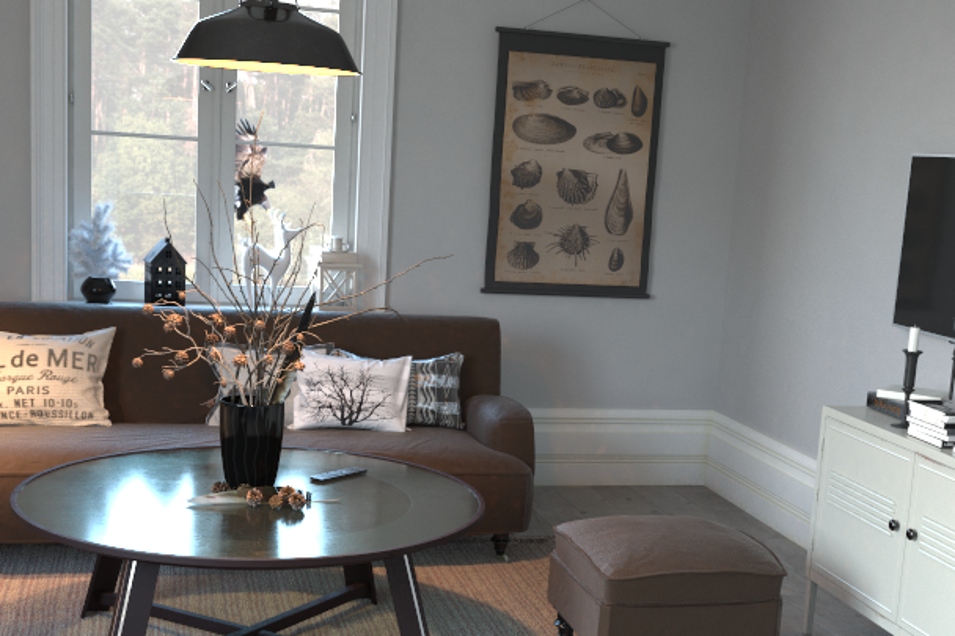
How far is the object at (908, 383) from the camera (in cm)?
414.0
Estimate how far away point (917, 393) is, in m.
4.378
